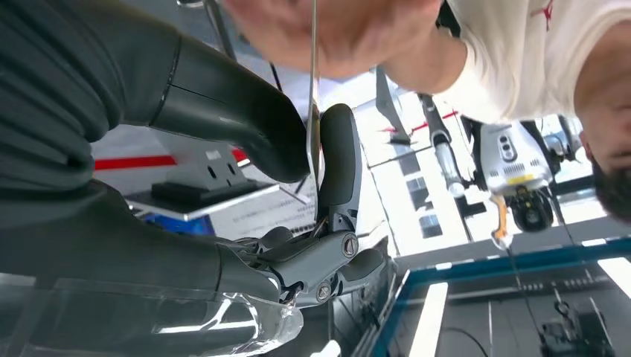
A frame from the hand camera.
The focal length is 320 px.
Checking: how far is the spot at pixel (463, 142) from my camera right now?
About 69.1 inches
